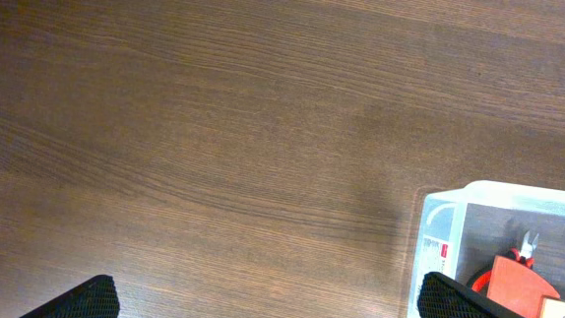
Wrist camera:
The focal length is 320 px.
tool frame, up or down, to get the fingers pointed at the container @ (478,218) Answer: down
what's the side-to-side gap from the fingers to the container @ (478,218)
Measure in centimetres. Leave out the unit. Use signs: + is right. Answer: 24.0
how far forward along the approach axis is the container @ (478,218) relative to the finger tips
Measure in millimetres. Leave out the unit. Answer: 238
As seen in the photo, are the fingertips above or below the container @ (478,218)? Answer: below
